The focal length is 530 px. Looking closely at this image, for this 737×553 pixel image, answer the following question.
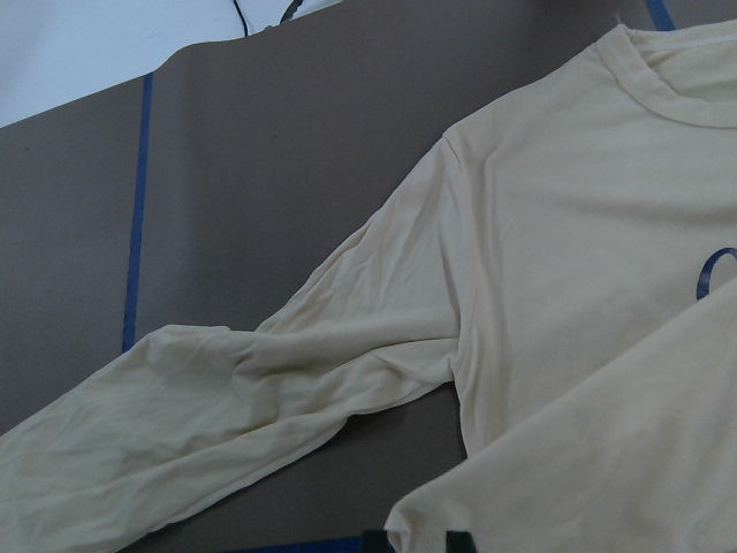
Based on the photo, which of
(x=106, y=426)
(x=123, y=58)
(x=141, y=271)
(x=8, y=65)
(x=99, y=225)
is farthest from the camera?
(x=8, y=65)

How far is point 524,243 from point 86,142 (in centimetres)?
39.0

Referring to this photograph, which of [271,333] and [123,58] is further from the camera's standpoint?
[123,58]

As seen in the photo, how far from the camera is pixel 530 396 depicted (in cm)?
27.5

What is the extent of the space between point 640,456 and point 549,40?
0.887 ft

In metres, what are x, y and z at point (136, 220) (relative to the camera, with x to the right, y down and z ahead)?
(-0.183, -0.042, 0.416)

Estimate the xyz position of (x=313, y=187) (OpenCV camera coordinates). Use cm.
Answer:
(-4.0, -6.2, 37.6)

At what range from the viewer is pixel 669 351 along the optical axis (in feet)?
0.833

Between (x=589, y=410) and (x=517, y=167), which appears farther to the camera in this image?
(x=517, y=167)

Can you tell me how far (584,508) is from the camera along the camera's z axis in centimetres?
24.1

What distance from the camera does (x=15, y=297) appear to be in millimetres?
425

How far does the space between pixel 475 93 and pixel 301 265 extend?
0.547ft

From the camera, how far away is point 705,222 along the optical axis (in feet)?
0.937

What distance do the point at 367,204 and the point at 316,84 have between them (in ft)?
0.398

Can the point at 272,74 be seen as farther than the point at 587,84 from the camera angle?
Yes

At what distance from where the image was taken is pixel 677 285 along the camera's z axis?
0.278 meters

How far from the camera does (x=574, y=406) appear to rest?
0.245 meters

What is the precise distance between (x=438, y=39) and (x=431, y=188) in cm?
12.8

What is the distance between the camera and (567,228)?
1.010ft

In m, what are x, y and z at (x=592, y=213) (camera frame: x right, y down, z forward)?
(0.128, -0.035, 0.307)

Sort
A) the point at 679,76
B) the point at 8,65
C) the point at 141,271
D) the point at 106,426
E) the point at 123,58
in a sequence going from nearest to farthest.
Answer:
1. the point at 679,76
2. the point at 106,426
3. the point at 141,271
4. the point at 123,58
5. the point at 8,65

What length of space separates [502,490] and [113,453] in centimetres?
24.7

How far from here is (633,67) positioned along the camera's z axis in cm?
32.9
